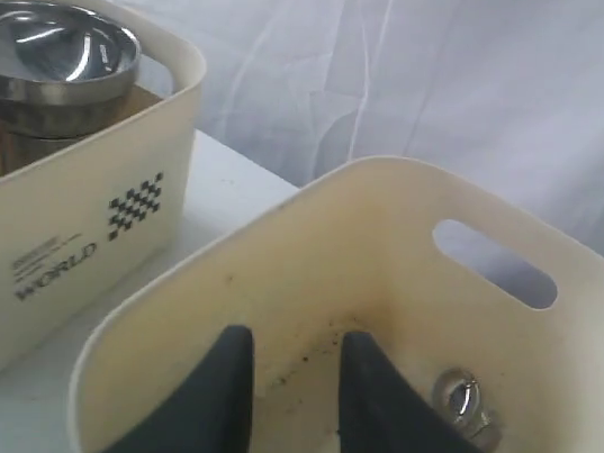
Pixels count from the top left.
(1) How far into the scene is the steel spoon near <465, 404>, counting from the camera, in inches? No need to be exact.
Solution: 14
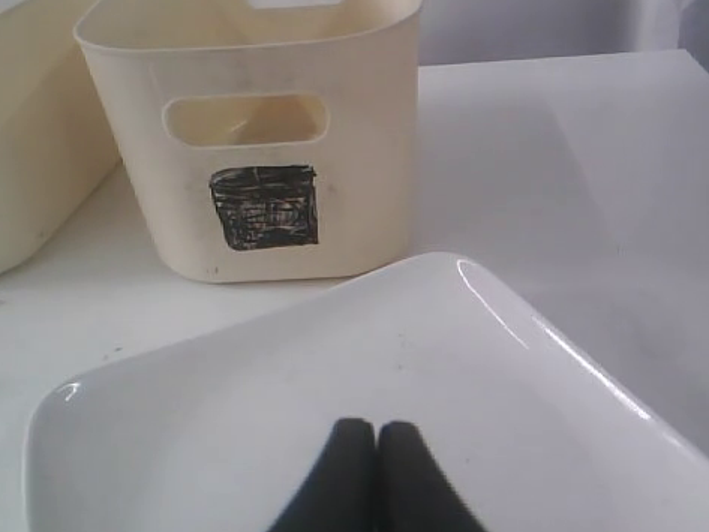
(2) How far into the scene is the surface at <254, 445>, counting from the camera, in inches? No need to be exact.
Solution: 13
